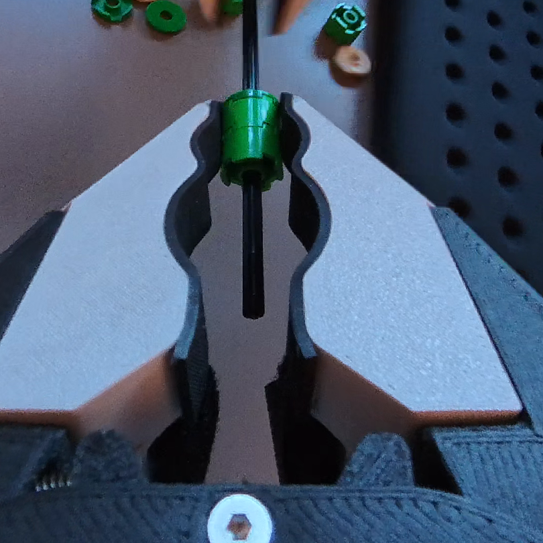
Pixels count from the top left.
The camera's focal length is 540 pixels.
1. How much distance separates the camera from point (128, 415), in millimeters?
~73 mm
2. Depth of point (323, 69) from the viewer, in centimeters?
~22.1 cm
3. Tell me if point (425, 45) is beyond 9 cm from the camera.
yes
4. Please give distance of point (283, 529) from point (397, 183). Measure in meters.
~0.064 m
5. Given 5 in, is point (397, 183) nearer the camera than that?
yes
